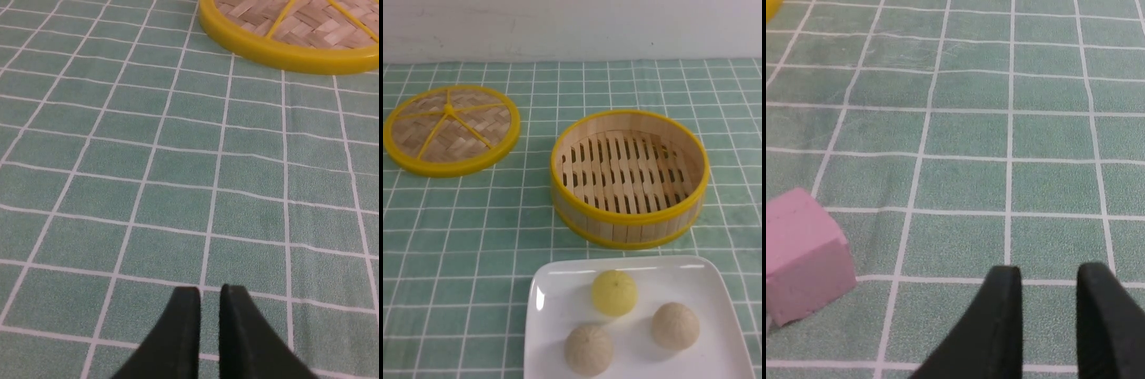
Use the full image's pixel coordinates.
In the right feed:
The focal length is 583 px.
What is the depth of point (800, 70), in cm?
38.0
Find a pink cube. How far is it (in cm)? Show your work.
Pixel: (789, 253)
Edge pixels: (767, 202), (820, 308)
Size in the image = √((820 - 767)² + (308 - 202)²) = 119 px
True size ≈ 5.0 cm
Distance = focal length · true size / size in the image = 583 · 5.0 / 119 = 24.5 cm
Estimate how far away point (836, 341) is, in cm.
24.2
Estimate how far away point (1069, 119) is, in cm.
35.5
